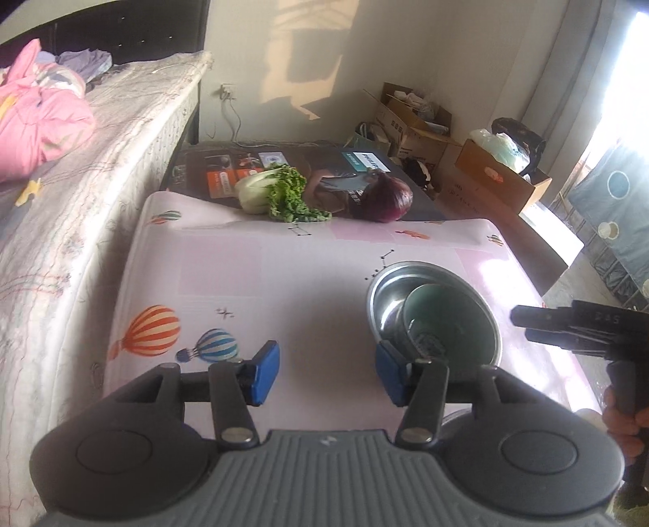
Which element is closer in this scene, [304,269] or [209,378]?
[209,378]

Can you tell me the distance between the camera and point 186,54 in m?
1.023

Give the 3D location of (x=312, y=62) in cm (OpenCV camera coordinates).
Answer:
(-7.7, -117.6, 135.3)

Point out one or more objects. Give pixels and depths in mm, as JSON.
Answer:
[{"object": "bed", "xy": [81, 183], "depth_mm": 331}, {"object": "onion", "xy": [385, 201], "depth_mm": 527}, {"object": "leafy cabbage", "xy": [280, 195], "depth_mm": 475}]

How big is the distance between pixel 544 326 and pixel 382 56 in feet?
5.797

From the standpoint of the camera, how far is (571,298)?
135.4 centimetres

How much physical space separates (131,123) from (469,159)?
102.7 cm

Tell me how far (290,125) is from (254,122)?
8.55 inches

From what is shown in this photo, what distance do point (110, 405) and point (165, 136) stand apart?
933mm

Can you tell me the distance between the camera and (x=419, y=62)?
1.431m

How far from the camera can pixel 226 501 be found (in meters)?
0.041

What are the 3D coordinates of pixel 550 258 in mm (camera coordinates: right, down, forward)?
(735, -61, 797)

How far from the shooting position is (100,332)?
36.6cm

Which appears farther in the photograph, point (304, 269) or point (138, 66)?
point (138, 66)

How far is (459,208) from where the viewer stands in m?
1.062

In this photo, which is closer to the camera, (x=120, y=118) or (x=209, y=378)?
(x=209, y=378)

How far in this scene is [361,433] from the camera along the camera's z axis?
0.061 meters

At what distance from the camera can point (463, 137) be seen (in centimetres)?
134.4
